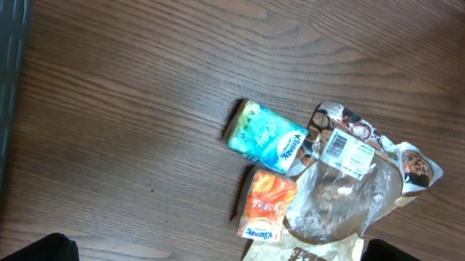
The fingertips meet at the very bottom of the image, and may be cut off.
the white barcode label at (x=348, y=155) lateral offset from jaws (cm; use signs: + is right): +14
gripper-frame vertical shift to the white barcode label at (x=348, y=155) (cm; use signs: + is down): +8
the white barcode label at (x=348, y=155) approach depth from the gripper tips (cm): 22
